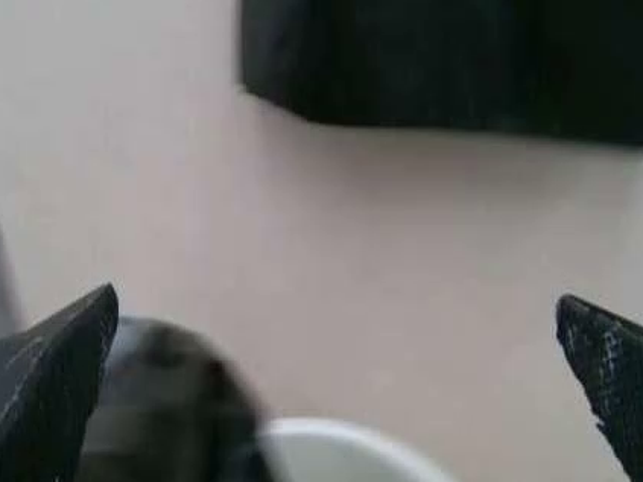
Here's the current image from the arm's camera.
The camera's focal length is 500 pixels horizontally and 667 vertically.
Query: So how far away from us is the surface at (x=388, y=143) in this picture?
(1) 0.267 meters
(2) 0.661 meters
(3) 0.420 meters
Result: 3
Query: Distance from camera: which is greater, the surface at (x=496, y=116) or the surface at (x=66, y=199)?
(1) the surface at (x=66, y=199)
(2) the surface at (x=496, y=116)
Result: 1
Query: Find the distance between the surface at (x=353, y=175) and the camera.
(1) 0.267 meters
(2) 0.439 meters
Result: 2
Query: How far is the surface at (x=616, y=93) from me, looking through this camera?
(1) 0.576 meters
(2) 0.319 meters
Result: 2
